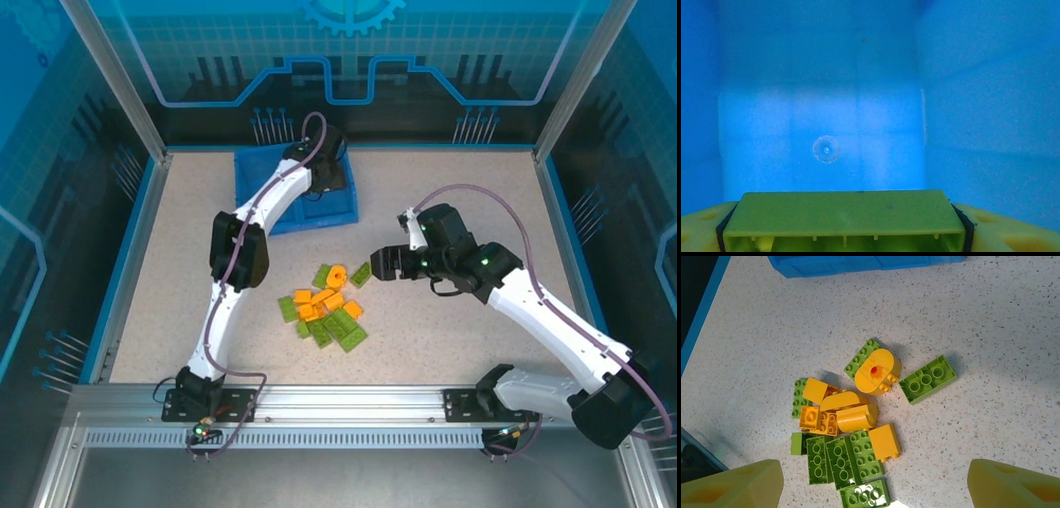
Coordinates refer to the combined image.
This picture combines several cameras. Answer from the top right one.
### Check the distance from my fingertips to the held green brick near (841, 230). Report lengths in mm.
23 mm

